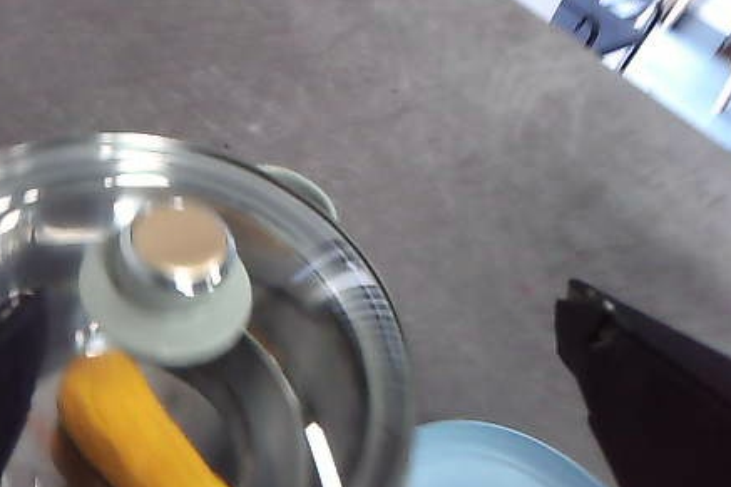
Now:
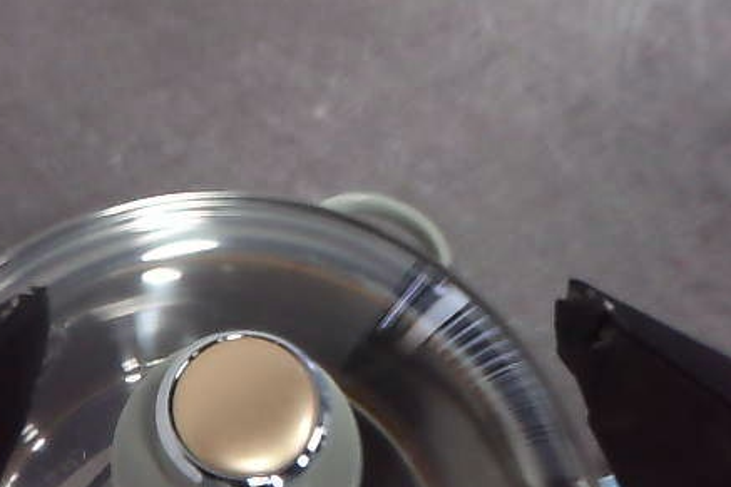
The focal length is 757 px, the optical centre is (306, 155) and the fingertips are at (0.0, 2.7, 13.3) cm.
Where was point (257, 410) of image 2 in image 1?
[187, 249]
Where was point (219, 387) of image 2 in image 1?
[165, 234]
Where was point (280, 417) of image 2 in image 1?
[201, 254]
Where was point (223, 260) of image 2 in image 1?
[170, 193]
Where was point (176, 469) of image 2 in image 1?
[130, 274]
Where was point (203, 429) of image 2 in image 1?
[151, 250]
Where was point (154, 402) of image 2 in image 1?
[118, 236]
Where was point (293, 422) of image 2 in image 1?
[209, 258]
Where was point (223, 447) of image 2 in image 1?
[163, 261]
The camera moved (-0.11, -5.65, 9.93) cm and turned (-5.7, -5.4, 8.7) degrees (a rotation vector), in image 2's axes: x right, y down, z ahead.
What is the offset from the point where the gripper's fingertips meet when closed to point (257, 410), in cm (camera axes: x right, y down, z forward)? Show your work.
Same point in image 1: (187, 249)
Lens distortion: small
Without the rotation = (187, 249) rotated by (5.7, 5.4, -8.7) degrees = (269, 184)
Disparity in y = 184 − 410 = -226 px
Pixels from centre = 184 − 155 = 29 px
Depth = (focal length × move down − pixels from centre × move ahead) / disparity = (757 × (-5.65) − 29 × 9.93) / (-226) = (-4277.05 − 287.97) / (-226) = -4565.02 / (-226) = 20.2 cm
Right of the camera = (x − centre x) × depth / focal length = (257 − 306) × 20.2 / 757 = -1.3 cm
Down from the camera = (y − centre y) × depth / focal length = (410 − 155) × 20.2 / 757 = 6.8 cm
From the fingertips = (right, down, depth) − fingertips = (-1.3, 6.8, 20.2) − (0.0, 2.7, 13.3) = (-1.3, 4.1, 6.9) cm
Between the fingers? no
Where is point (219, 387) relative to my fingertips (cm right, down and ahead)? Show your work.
Same point in image 1: (165, 234)
Lens distortion: small
Without the rotation = (165, 234) rotated by (5.7, 5.4, -8.7) degrees = (246, 173)
Disparity in y = 173 − 387 = -214 px
Pixels from centre = 173 − 155 = 18 px
Depth = (focal length × move down − pixels from centre × move ahead) / disparity = (757 × (-5.65) − 18 × 9.93) / (-214) = (-4277.05 − 178.74) / (-214) = -4455.79 / (-214) = 20.8 cm
Right of the camera = (x − centre x) × depth / focal length = (219 − 306) × 20.8 / 757 = -2.4 cm
Down from the camera = (y − centre y) × depth / focal length = (387 − 155) × 20.8 / 757 = 6.4 cm
From the fingertips = (right, down, depth) − fingertips = (-2.4, 6.4, 20.8) − (0.0, 2.7, 13.3) = (-2.4, 3.7, 7.5) cm
Between the fingers? no
